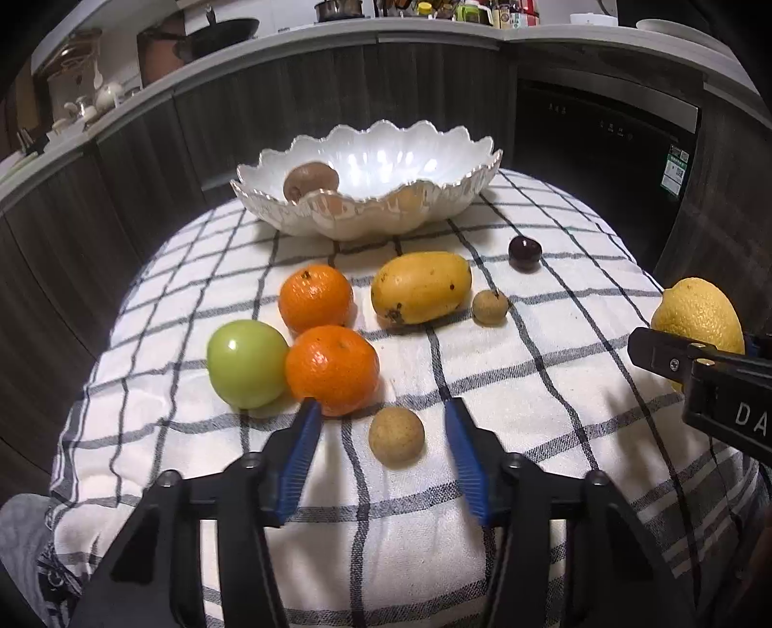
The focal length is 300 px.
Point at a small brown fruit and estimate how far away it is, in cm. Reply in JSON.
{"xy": [396, 436], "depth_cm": 12.0}
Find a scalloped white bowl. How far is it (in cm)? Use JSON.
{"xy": [449, 193], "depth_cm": 20.4}
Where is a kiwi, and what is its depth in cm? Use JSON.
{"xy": [310, 180], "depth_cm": 27.2}
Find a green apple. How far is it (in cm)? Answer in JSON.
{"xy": [247, 363], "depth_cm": 13.0}
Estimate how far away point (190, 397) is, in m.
0.160
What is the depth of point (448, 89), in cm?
63.2
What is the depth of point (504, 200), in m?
0.312
